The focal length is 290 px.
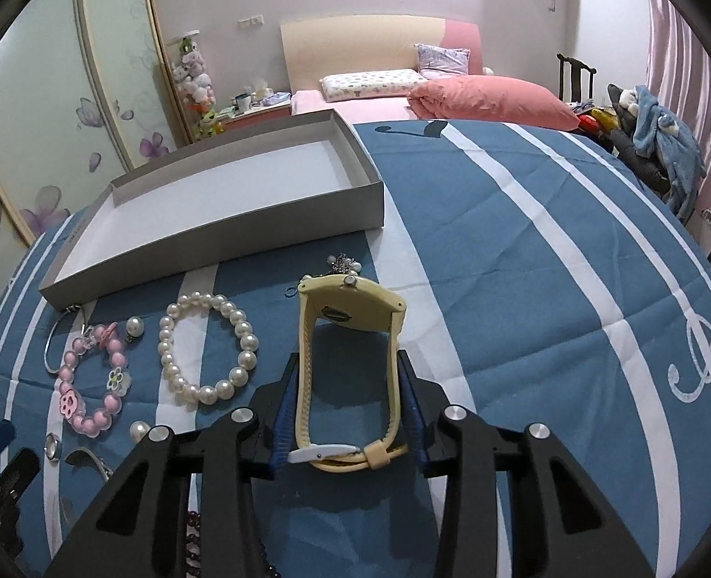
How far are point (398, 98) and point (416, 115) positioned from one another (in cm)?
33.3

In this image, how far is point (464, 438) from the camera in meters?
0.064

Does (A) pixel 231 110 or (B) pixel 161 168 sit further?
(A) pixel 231 110

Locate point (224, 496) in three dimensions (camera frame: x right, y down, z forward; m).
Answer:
(-0.028, 0.044, 0.044)

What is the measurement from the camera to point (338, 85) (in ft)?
4.535

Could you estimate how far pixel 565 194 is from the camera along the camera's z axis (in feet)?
0.706

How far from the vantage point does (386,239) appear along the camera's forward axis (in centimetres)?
18.3

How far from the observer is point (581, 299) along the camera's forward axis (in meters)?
0.140

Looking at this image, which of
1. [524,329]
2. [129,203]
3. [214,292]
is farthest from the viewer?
[129,203]

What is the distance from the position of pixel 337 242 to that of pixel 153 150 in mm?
1857

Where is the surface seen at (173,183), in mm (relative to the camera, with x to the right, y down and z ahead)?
(-224, -130, 285)

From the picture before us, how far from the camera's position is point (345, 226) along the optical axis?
18.2 centimetres

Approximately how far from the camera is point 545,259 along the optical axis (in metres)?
0.163

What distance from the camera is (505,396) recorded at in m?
0.112

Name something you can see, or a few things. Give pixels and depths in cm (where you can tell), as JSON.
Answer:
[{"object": "cream-yellow wristwatch", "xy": [350, 312], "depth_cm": 12.3}, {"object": "small silver chain charm", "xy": [343, 264]}]

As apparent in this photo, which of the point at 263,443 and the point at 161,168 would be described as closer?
the point at 263,443

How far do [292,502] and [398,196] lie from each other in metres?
0.211

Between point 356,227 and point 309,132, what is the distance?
0.194 metres
